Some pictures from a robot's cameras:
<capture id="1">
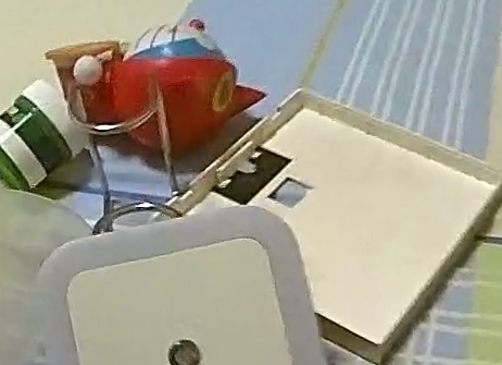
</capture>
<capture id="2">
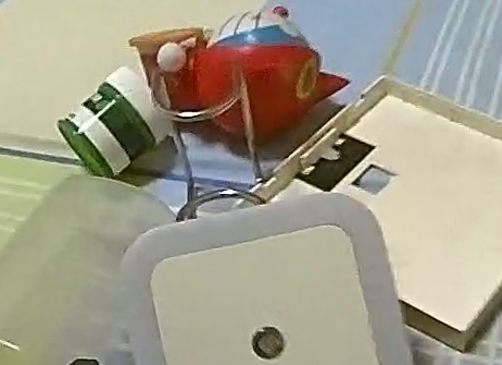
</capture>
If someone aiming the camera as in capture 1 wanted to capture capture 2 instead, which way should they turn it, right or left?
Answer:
left
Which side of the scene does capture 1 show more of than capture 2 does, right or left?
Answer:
right
